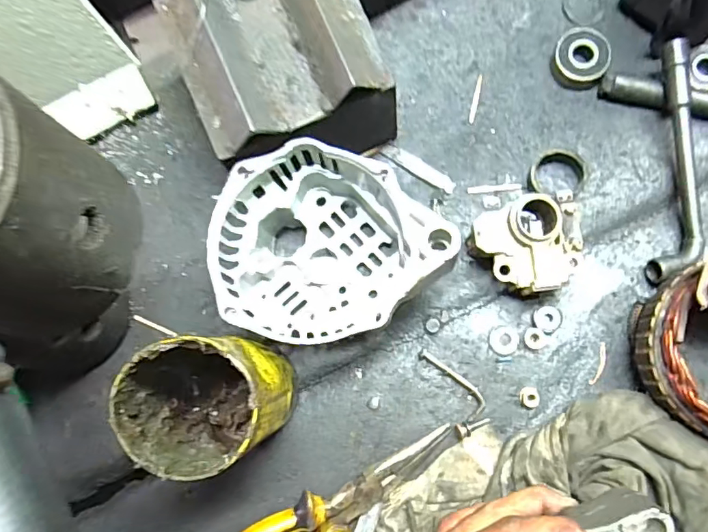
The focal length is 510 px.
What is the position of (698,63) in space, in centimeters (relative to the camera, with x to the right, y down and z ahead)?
(25.2, -14.6, 37.6)

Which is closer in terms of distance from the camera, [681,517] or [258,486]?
[681,517]

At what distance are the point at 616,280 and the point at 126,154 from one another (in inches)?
15.08

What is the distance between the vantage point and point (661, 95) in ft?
1.205

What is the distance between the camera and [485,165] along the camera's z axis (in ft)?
1.275

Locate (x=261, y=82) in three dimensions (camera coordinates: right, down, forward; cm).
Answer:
(-5.5, -11.0, 33.6)

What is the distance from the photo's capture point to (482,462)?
1.093 ft

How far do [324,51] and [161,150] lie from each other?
16.6 centimetres

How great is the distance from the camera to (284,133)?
330 mm

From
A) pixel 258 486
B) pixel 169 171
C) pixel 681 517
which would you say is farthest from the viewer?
pixel 169 171

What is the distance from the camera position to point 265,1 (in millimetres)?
349

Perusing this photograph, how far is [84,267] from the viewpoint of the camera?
0.681ft

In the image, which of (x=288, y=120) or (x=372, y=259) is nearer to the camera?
(x=288, y=120)

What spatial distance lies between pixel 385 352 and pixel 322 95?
0.175 meters

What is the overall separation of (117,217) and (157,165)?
0.700 feet

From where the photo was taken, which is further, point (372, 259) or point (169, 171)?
point (169, 171)

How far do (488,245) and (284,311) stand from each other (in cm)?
14.9

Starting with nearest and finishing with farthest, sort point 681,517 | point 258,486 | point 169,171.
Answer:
1. point 681,517
2. point 258,486
3. point 169,171

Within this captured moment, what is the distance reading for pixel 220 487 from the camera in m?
0.362

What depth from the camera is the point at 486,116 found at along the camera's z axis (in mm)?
397

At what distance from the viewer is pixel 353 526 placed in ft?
1.130

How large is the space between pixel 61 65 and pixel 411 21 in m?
0.369

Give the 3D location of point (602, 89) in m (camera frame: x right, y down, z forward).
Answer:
(0.184, -0.127, 0.382)
